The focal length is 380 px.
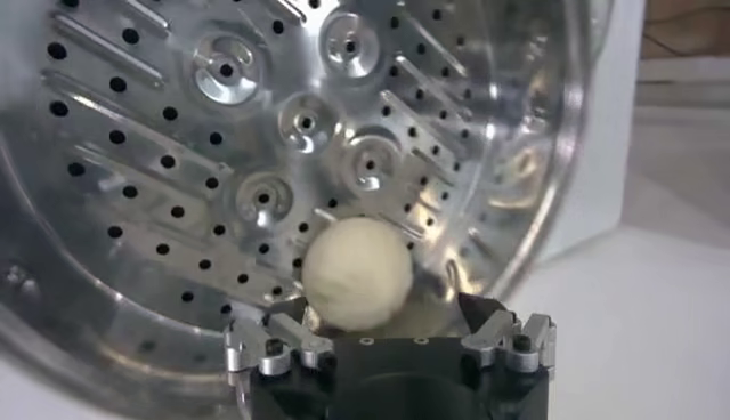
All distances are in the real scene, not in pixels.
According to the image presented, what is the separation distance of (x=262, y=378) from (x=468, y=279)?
170 millimetres

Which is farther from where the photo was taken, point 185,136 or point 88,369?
point 185,136

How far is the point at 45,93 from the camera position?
0.536 ft

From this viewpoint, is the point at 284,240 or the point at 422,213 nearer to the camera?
the point at 284,240

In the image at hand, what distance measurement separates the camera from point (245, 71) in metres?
0.20

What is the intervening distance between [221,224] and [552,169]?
204 millimetres

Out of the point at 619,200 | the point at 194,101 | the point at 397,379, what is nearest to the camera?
the point at 397,379

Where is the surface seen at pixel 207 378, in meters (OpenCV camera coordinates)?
(-0.086, 0.086, 0.199)

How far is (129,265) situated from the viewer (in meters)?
0.20

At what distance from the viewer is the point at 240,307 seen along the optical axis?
23.6 cm

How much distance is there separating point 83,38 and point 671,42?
1.59 meters

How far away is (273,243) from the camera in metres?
0.23

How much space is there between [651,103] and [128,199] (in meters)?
1.40

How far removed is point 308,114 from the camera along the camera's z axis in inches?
8.73

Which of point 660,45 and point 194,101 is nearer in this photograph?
point 194,101

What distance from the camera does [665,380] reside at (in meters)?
0.40

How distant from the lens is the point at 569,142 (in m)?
0.23

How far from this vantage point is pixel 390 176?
258 mm

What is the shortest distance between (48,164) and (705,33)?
1.61 meters

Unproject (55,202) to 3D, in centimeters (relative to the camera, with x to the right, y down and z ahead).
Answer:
(-14.9, -0.7, 17.7)

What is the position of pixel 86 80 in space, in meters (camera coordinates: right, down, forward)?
(-0.129, -0.062, 0.170)

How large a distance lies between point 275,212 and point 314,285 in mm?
53

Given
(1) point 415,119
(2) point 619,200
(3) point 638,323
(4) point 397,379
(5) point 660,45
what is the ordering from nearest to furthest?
1. (4) point 397,379
2. (1) point 415,119
3. (3) point 638,323
4. (2) point 619,200
5. (5) point 660,45
